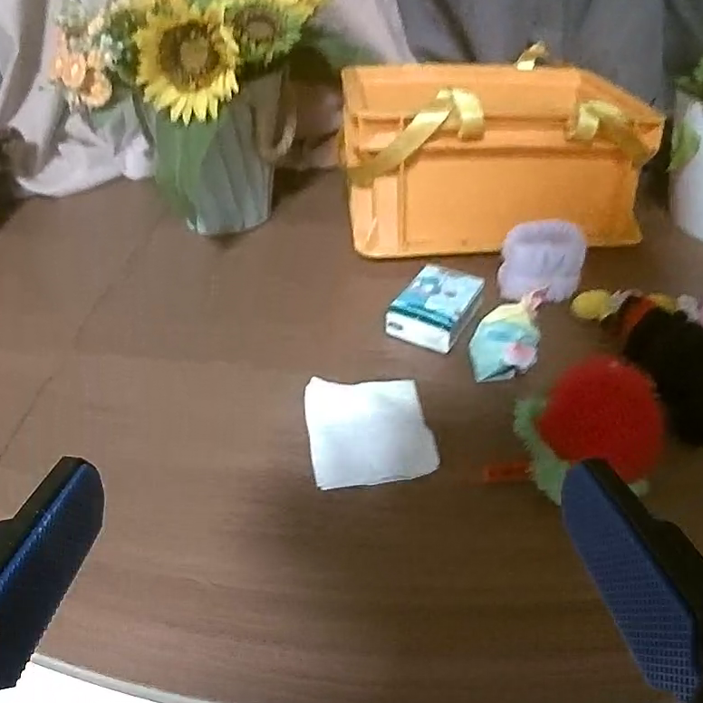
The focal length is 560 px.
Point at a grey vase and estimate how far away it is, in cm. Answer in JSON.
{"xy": [217, 168], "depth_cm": 51.5}
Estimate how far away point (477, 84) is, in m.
0.568
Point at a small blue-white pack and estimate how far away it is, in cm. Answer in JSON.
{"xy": [435, 308], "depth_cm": 40.6}
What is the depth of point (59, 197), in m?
0.701
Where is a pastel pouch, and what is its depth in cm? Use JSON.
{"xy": [505, 346], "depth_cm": 35.9}
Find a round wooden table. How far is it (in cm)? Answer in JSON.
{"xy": [177, 340], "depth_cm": 43.6}
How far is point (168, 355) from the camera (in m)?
0.421
